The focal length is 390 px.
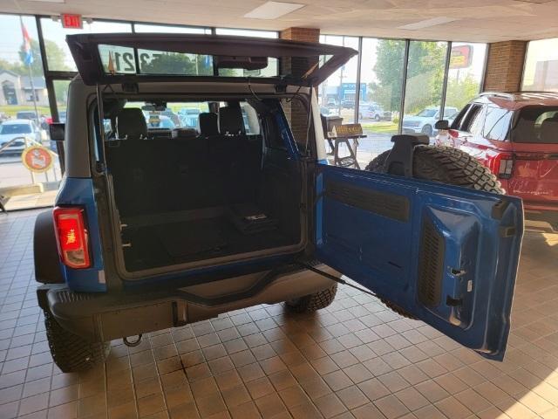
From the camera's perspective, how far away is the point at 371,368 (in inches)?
92.0

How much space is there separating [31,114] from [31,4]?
69.4 inches

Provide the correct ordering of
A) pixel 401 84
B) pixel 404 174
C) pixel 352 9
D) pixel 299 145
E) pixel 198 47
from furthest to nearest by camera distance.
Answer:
1. pixel 401 84
2. pixel 352 9
3. pixel 299 145
4. pixel 404 174
5. pixel 198 47

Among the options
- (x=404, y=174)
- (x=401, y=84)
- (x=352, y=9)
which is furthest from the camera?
(x=401, y=84)

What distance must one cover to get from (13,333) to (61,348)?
0.84 meters

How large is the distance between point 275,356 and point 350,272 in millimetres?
788

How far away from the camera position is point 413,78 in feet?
30.2

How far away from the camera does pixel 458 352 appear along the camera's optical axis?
8.16ft

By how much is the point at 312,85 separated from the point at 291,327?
1.65m

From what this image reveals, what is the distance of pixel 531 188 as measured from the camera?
12.1ft

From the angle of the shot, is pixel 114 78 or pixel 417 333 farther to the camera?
pixel 417 333

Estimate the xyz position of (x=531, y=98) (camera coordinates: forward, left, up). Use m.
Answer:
(4.10, -2.67, 1.18)

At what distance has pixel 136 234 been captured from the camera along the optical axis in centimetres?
297

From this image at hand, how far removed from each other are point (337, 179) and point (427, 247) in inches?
27.7

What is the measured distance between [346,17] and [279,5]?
137cm

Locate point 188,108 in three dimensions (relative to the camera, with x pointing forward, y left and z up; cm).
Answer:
(603, 140, 157)

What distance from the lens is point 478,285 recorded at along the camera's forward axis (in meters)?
1.39

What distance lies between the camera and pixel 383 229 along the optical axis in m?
1.85

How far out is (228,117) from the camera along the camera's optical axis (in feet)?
11.1

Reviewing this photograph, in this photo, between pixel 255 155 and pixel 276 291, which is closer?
pixel 276 291

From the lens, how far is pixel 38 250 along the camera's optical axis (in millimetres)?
2029

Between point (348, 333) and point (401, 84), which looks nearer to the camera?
point (348, 333)

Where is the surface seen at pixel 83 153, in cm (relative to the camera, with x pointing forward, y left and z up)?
(177, 90, 26)
